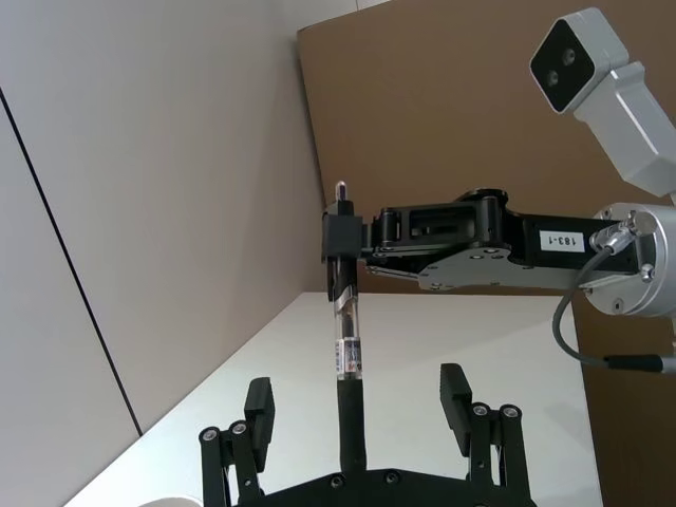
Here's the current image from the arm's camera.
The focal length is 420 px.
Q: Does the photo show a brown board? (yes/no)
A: yes
